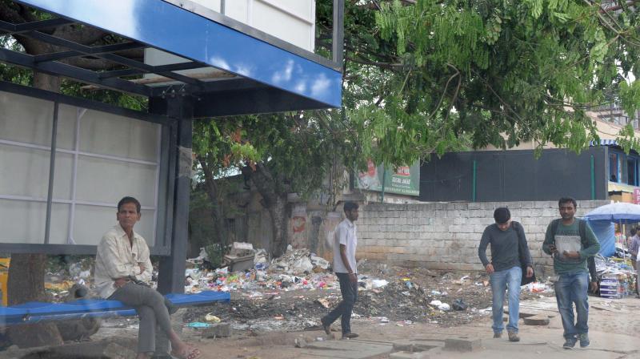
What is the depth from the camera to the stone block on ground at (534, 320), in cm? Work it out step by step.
Edge pixels: (523, 320), (549, 320)
Physical size across the view ≈ 39.9 cm
Size in pixels = 549 - 523 = 26 px
Focal length ≈ 710 px
Depth = focal length * physical size / size in pixels = 710 * 39.9 / 26 = 1089.6 cm
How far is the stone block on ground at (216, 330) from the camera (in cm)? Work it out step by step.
Edge pixels: (201, 332), (231, 329)
Physical size across the view ≈ 38.4 cm
Size in pixels = sqrt((231 - 201)^2 + (332 - 329)^2) = 30 px
Depth = focal length * physical size / size in pixels = 710 * 38.4 / 30 = 908.8 cm
